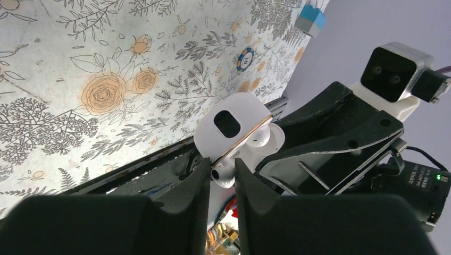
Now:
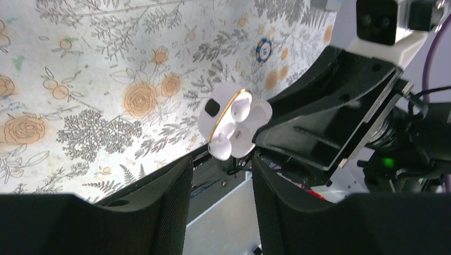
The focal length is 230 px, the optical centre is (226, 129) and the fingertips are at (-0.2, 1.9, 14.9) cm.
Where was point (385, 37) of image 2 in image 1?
[389, 93]
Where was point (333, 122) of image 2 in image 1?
[328, 162]
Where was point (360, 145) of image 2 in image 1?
[343, 188]
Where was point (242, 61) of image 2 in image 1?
[223, 66]
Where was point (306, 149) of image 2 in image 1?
[296, 183]
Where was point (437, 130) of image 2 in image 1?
[397, 187]
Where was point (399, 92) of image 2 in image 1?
[393, 149]
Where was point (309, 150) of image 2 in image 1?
[298, 184]
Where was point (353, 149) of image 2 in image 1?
[337, 191]
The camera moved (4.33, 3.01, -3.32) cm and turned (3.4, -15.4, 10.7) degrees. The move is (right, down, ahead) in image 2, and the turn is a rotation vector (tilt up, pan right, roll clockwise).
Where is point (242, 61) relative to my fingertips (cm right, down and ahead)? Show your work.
Match in image 1: (223, 66)
Lens distortion: small
Without the rotation = (223, 66) rotated by (-3.4, 15.4, -10.7) degrees = (275, 75)
Shift in x = 275 - 242 = 33 px
Pixels from centre = 275 - 226 = 49 px
Depth = (focal length * move right - pixels from centre * move ahead) / shift = (230 * 4.33 - 49 * (-3.32)) / 33 = (995.9 - (-162.68)) / 33 = 1158.58 / 33 = 35.1 cm
Right of the camera ~ 2.4 cm
Down from the camera ~ -10.6 cm
Offset = (right, down, depth) - fingertips = (2.4, -10.6, 35.1) - (-0.2, 1.9, 14.9) = (2.6, -12.5, 20.2) cm
Between the fingers? no
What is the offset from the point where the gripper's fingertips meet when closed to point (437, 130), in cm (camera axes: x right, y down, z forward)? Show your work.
Match in image 1: (397, 187)
Lens distortion: small
Without the rotation = (397, 187) rotated by (-3.4, 15.4, -10.7) degrees = (538, 172)
Shift in x = 538 - 437 = 101 px
Pixels from centre = 538 - 226 = 312 px
Depth = (focal length * move right - pixels from centre * move ahead) / shift = (230 * 4.33 - 312 * (-3.32)) / 101 = (995.9 - (-1035.84)) / 101 = 2031.74 / 101 = 20.1 cm
Right of the camera ~ 18.7 cm
Down from the camera ~ 0.1 cm
Offset = (right, down, depth) - fingertips = (18.7, 0.1, 20.1) - (-0.2, 1.9, 14.9) = (18.9, -1.8, 5.2) cm
Between the fingers? no
